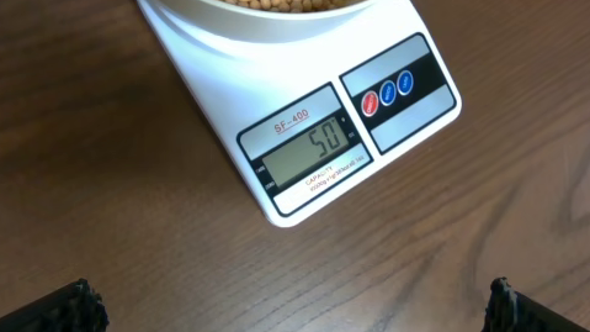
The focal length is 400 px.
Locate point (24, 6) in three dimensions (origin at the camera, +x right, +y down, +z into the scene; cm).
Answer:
(-14.9, -8.7, 21.8)

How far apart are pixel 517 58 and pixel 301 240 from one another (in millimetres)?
220

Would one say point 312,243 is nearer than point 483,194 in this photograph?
Yes

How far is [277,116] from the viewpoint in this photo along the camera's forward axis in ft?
0.752

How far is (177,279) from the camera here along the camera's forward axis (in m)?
0.217

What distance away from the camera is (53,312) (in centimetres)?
7.8

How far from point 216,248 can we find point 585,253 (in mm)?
269

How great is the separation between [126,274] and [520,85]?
30.0 cm

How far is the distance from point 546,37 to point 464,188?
0.150 metres

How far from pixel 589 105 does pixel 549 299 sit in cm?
15.7

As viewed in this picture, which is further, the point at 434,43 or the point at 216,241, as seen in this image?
the point at 434,43

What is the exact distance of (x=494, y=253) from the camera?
0.893 ft

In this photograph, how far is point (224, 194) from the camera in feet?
0.756

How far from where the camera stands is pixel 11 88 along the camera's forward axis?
210mm

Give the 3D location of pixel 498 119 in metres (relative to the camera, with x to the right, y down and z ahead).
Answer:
(0.149, -0.034, 0.291)

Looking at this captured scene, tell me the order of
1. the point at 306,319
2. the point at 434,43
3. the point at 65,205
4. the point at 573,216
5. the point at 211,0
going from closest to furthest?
1. the point at 211,0
2. the point at 65,205
3. the point at 306,319
4. the point at 434,43
5. the point at 573,216

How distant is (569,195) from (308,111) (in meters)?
0.214

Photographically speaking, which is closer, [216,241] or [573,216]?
[216,241]

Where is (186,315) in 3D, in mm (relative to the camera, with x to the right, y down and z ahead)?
(-59, 81, 215)

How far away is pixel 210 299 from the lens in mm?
220

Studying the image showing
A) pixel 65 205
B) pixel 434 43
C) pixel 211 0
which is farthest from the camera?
pixel 434 43

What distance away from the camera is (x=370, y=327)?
24.2 centimetres

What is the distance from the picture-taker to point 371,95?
0.817 feet
